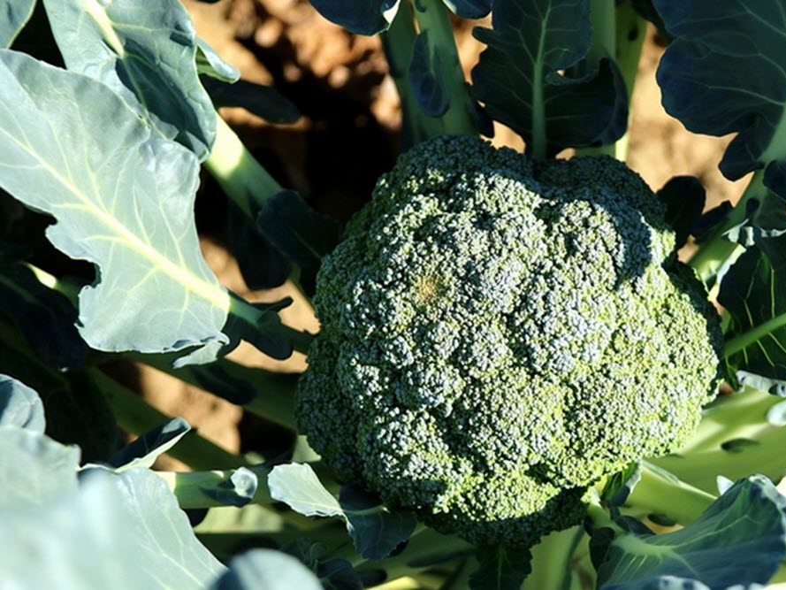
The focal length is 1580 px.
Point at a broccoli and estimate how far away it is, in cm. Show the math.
Position in the image: (503, 340)
Edges: (309, 441), (672, 250)
Apparent span = √((672 - 309)² + (441 - 250)²) = 410 px
Physical span ≈ 15.3 cm
Depth = focal length · physical span / apparent span = 1580 · 15.3 / 410 = 59.0 cm
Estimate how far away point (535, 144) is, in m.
0.65
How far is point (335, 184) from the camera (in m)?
0.85
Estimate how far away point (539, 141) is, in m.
0.65
